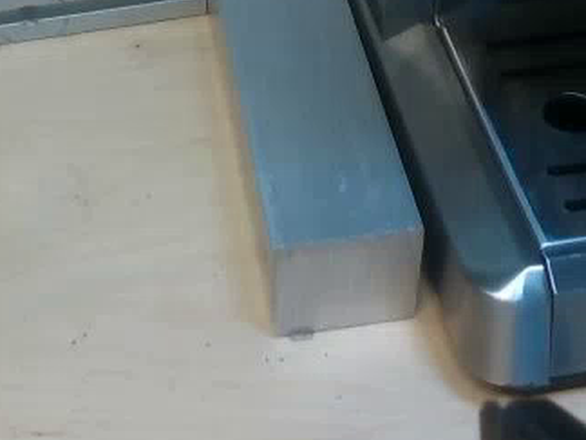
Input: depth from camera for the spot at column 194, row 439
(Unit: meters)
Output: 0.367
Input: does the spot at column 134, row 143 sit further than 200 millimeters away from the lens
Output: Yes.
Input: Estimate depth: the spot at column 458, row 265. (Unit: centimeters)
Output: 35.6
